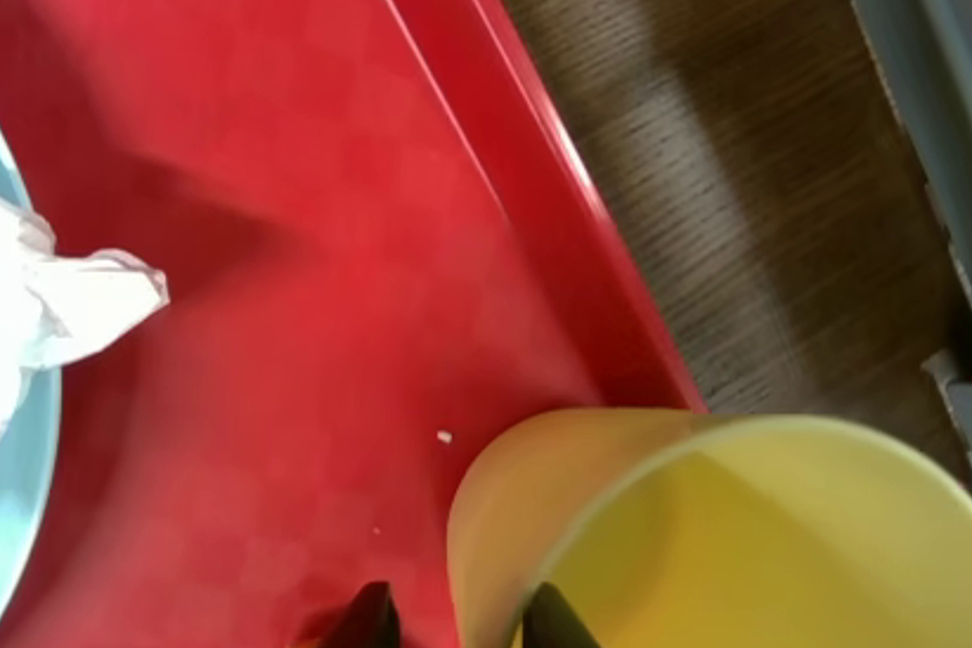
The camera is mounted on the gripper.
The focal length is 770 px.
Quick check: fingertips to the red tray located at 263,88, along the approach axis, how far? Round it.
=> 9 cm
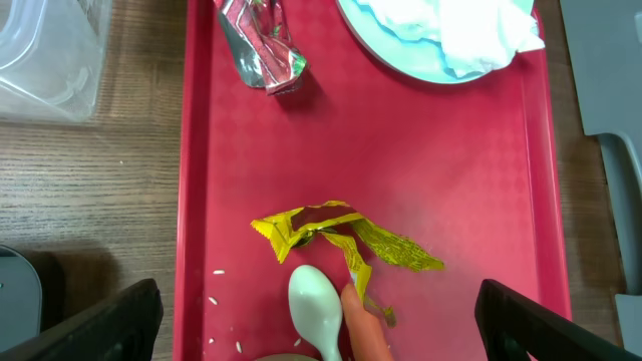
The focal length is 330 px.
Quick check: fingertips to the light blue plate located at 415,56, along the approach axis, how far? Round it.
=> 20 cm
